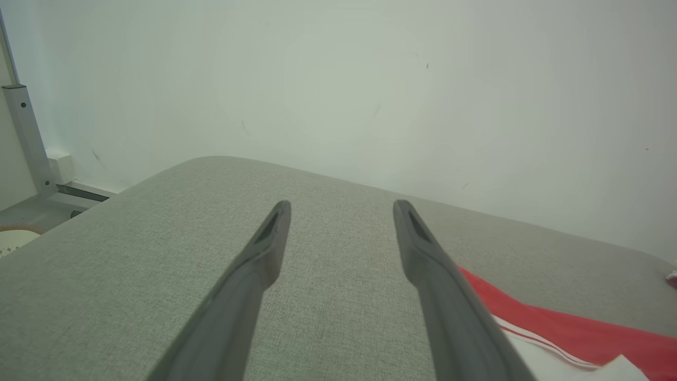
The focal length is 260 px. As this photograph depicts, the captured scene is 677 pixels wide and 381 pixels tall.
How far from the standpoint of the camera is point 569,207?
0.634 meters

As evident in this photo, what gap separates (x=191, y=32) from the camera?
21.69 inches

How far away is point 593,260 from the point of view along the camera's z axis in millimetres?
399

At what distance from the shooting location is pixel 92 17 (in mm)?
551

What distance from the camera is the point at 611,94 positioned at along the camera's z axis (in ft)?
1.698

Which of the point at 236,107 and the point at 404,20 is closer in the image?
the point at 404,20

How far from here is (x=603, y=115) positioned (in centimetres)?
53.7

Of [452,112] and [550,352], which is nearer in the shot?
[550,352]

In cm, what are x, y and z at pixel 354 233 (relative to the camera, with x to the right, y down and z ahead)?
(1.9, 4.1, 33.0)

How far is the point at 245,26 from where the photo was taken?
53.7 centimetres

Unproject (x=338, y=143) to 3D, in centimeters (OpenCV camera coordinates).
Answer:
(-0.2, -14.1, 62.7)

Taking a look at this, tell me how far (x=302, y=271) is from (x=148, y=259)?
0.502 feet

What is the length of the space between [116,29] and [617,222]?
1.339 m

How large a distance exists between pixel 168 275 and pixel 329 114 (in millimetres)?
477

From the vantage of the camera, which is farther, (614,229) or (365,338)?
(614,229)

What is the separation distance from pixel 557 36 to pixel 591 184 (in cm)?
36.4

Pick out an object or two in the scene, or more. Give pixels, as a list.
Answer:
- metal post (20, 132)

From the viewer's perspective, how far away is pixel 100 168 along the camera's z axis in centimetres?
72.4
